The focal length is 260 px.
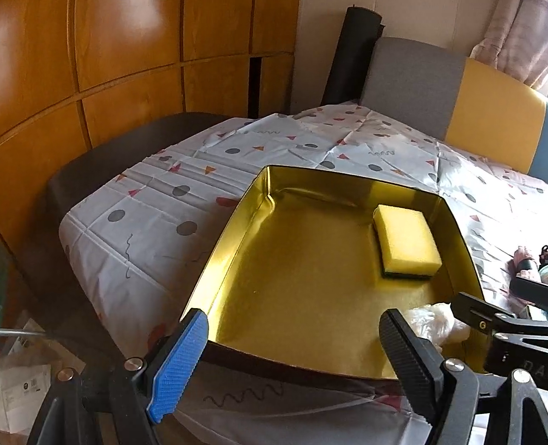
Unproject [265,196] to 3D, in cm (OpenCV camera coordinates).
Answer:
(-1.3, -4.0, 39.3)

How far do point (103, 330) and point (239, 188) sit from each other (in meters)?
0.294

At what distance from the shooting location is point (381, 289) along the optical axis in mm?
270

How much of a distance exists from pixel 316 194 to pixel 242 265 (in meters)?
0.168

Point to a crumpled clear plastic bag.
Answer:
(435, 319)

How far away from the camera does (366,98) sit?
943mm

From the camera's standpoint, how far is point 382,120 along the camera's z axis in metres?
0.744

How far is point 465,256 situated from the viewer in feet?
0.799

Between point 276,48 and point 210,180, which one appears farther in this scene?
point 276,48

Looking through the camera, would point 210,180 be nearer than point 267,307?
No

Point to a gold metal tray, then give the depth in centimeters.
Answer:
[299,282], 28.0 centimeters

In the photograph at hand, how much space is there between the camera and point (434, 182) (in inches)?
18.66

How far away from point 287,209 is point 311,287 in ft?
0.452

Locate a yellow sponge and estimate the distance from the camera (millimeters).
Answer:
(407, 243), 277 millimeters

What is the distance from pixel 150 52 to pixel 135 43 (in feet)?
0.225

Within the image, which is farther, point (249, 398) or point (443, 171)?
point (443, 171)

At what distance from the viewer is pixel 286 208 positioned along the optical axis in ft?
1.242

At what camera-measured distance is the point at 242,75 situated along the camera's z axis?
1046mm

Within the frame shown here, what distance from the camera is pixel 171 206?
0.381 meters

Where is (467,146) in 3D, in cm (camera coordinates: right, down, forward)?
(72.3, -30.5, 76.1)
